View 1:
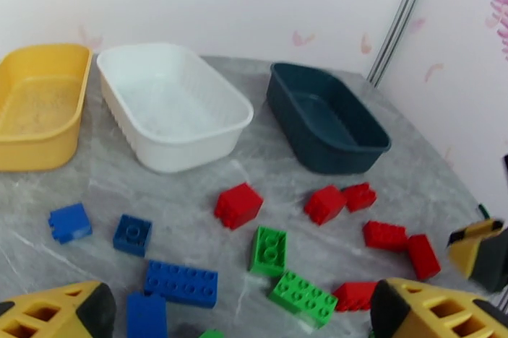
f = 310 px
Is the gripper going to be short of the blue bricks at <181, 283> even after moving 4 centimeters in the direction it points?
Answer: Yes.
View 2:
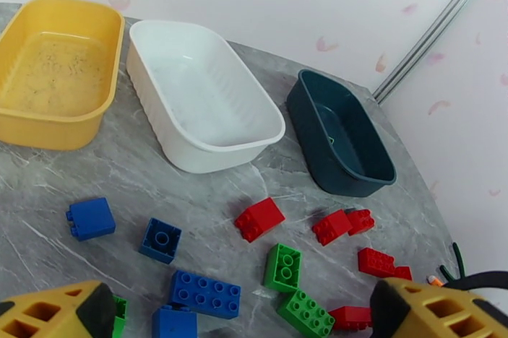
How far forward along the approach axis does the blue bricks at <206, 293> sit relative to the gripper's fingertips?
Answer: Approximately 10.5 centimeters.
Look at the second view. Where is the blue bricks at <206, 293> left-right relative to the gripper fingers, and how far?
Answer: Left by 3.6 centimeters.
